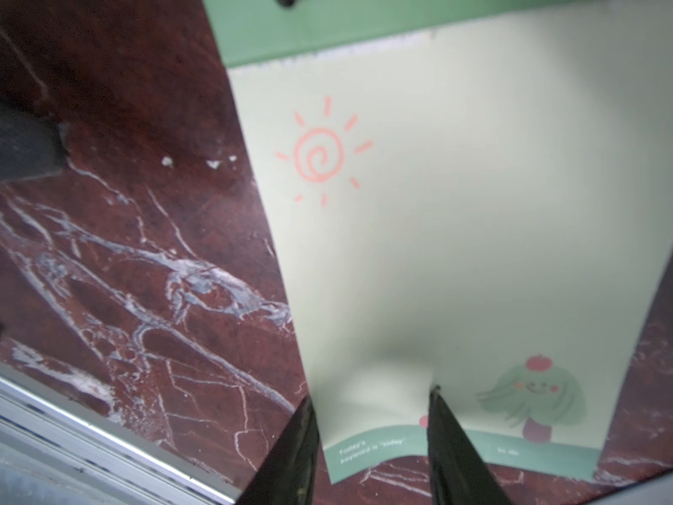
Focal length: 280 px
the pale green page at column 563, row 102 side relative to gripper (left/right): right
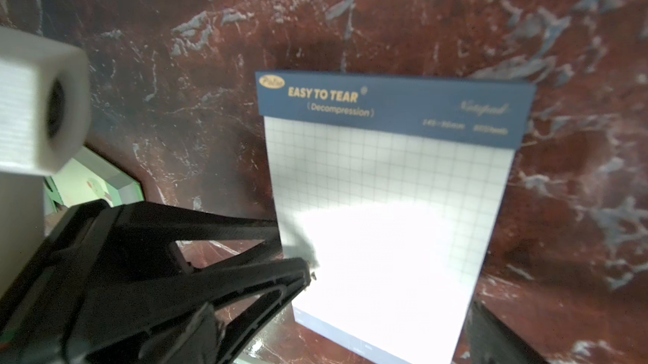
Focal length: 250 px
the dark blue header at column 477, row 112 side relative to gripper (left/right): right
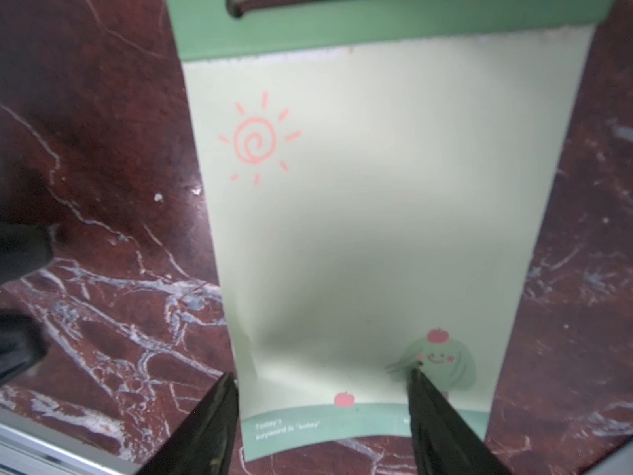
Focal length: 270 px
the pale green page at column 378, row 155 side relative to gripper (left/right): right
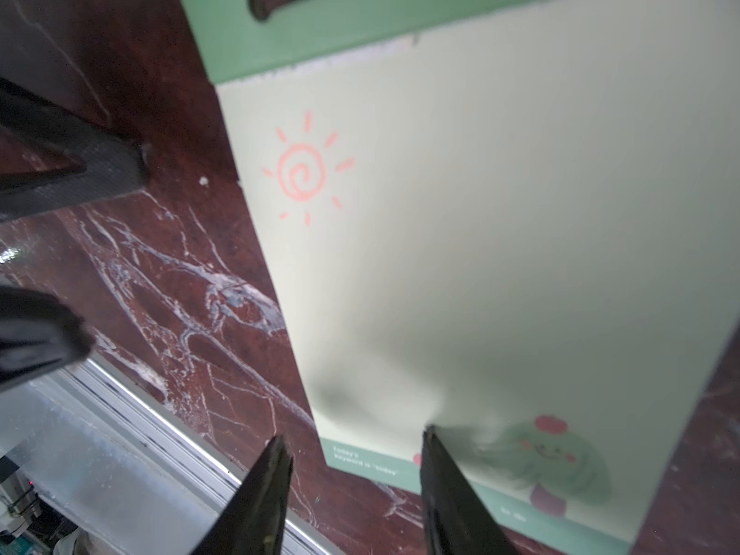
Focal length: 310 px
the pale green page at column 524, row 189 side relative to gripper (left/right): right
